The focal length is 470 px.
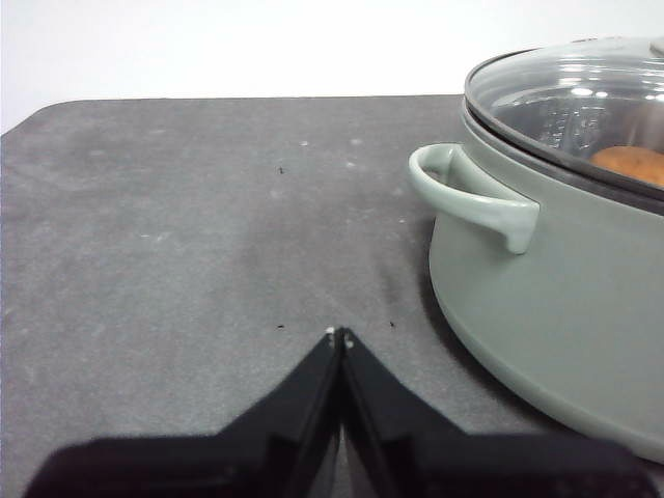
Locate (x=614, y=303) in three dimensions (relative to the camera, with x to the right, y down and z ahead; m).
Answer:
(0.106, 0.021, 0.184)

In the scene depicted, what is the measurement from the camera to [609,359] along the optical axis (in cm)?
19.3

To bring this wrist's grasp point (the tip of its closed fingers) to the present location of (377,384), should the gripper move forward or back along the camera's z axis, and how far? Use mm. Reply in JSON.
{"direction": "back", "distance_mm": 37}

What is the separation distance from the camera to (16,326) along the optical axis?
0.993 feet

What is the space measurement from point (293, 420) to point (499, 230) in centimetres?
14.4

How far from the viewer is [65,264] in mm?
360

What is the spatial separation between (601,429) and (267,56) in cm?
64.7

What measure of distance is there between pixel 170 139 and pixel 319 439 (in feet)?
1.814

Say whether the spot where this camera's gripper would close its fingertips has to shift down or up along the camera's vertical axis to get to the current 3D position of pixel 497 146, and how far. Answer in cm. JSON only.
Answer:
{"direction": "up", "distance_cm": 7.3}

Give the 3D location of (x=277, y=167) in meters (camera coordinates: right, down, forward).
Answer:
(-0.068, -0.089, 0.511)

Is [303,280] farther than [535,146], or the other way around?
[303,280]

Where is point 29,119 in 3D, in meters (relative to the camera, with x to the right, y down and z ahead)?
(-0.415, -0.174, 0.633)

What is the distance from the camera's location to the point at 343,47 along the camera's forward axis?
697mm

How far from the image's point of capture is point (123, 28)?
66.1cm

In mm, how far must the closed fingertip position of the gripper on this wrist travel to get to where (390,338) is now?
171

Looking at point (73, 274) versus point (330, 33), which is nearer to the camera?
point (73, 274)

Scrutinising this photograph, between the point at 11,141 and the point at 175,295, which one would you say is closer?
the point at 175,295

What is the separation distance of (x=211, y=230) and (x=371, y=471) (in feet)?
1.127

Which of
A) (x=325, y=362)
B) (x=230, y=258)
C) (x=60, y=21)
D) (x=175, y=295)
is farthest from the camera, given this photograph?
(x=60, y=21)

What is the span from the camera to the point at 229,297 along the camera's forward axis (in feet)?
1.079

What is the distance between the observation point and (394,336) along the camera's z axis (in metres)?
0.299

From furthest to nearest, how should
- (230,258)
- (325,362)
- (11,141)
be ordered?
(11,141) > (230,258) > (325,362)

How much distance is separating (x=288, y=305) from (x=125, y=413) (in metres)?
0.117

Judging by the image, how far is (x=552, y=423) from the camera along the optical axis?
248 mm

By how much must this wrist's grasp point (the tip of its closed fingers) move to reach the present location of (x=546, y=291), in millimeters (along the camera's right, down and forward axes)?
(89, -9, 70)

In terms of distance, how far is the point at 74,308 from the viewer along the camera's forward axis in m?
0.317

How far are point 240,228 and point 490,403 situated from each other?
24.5cm
